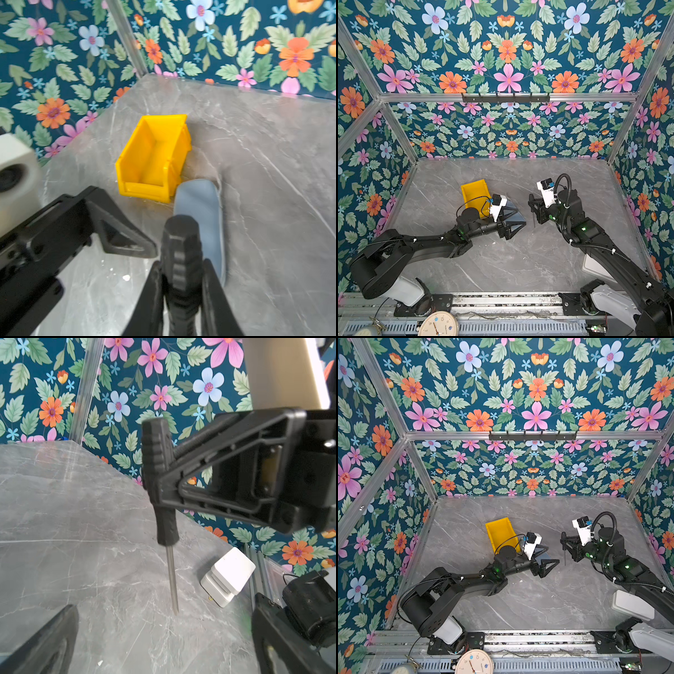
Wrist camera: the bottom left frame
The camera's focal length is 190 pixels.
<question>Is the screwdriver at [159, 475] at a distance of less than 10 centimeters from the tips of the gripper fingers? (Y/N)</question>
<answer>Y</answer>
